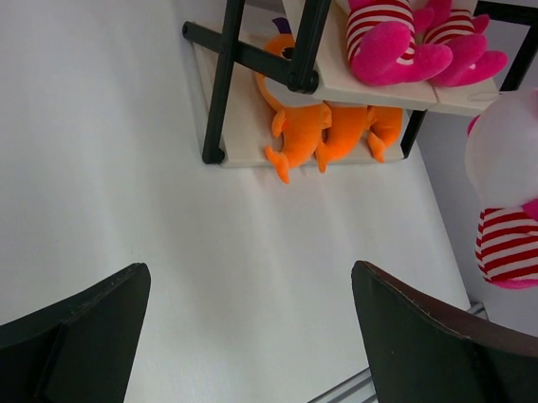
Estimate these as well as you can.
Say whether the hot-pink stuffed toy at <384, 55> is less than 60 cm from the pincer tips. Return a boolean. True
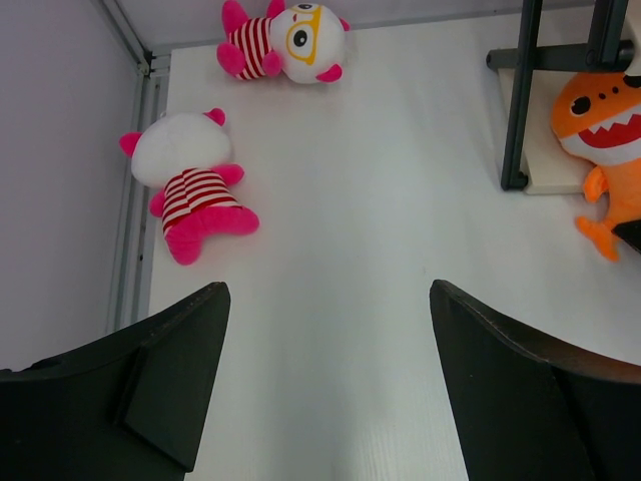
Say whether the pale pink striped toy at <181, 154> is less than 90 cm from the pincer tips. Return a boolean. True
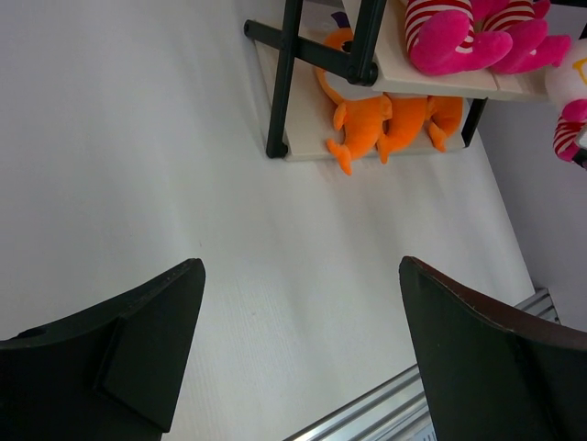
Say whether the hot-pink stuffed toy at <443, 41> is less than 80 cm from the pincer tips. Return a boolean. True
